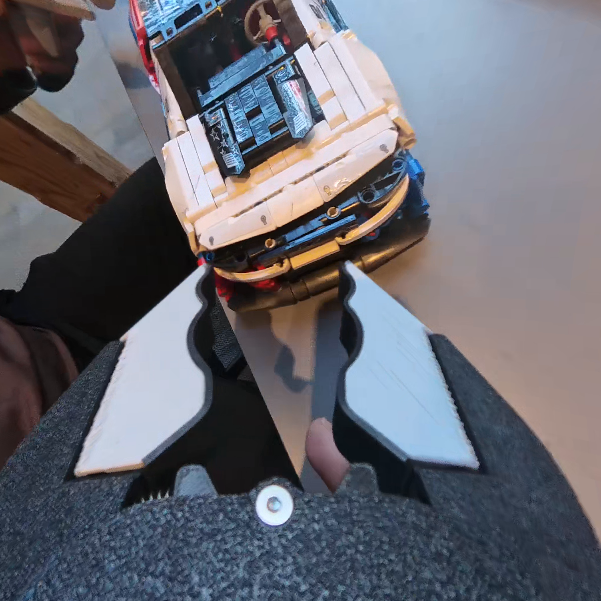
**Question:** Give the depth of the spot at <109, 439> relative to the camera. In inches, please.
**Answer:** 2.5 in

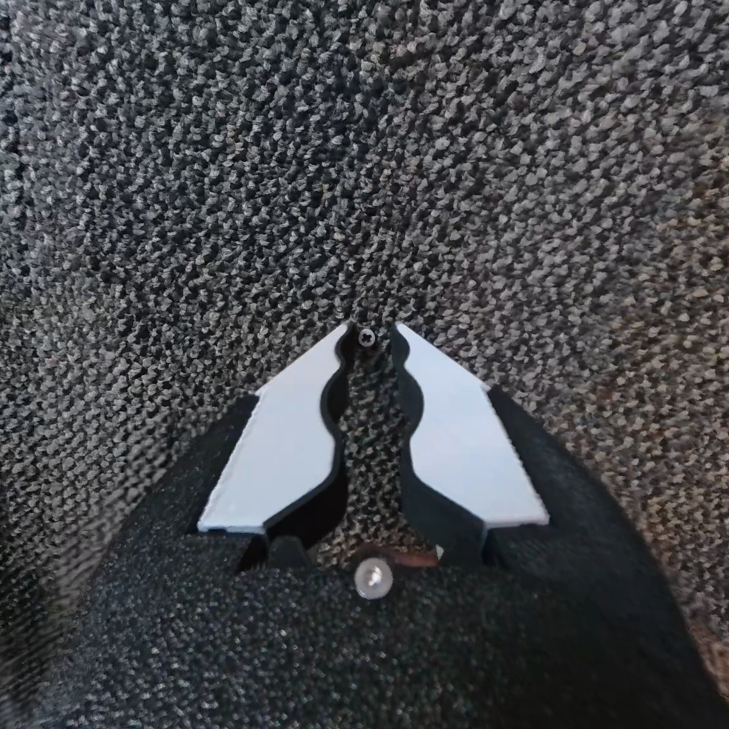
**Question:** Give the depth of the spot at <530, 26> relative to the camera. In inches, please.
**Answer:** 4.5 in

